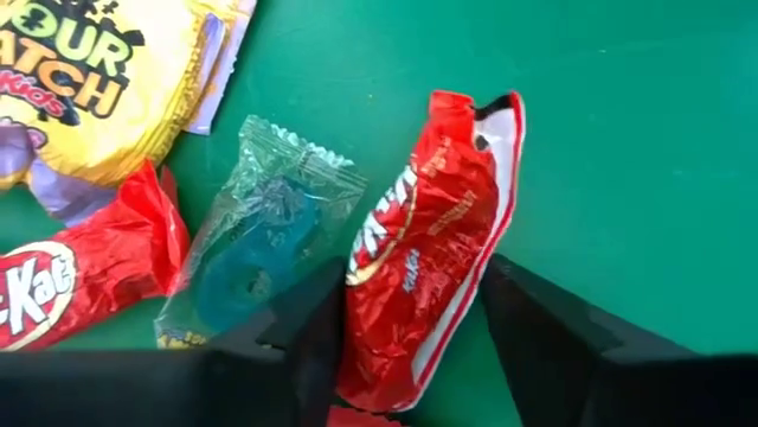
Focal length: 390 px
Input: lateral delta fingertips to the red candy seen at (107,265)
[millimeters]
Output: Approximately 77 mm left.
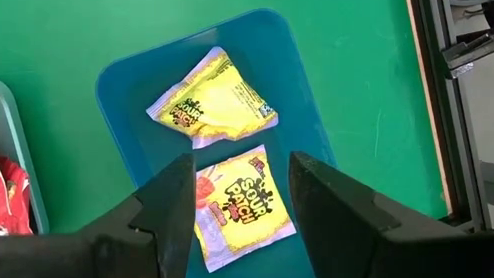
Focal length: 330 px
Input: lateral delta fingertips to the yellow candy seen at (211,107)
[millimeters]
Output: Approximately 9 mm left.
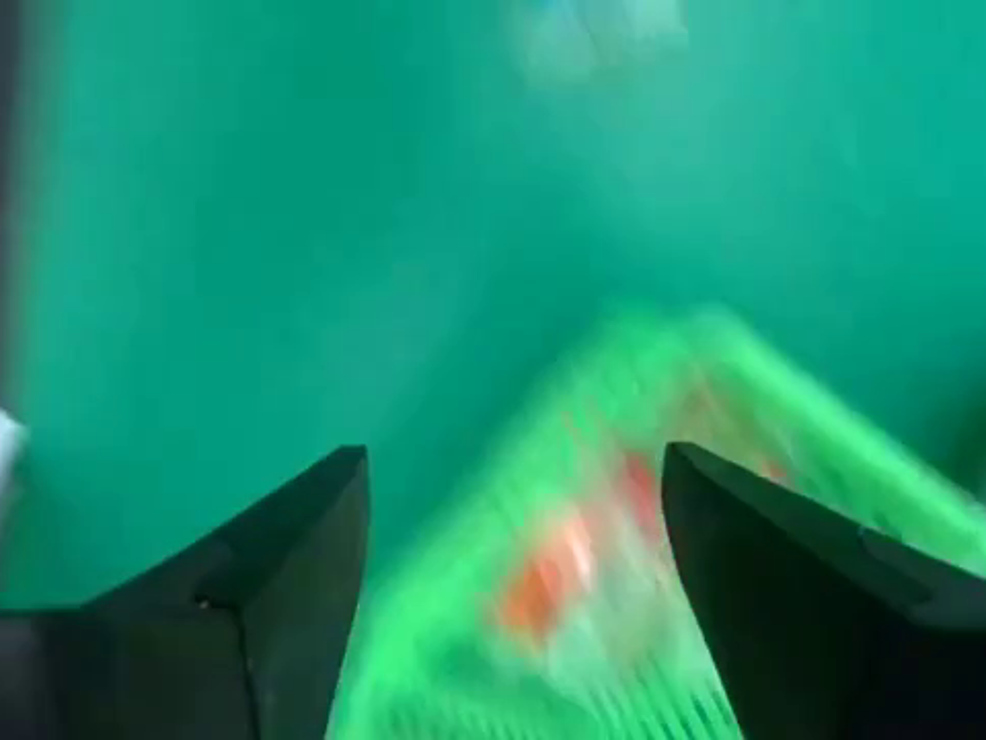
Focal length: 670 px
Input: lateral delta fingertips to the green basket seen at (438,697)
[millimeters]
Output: Approximately 17 mm left.
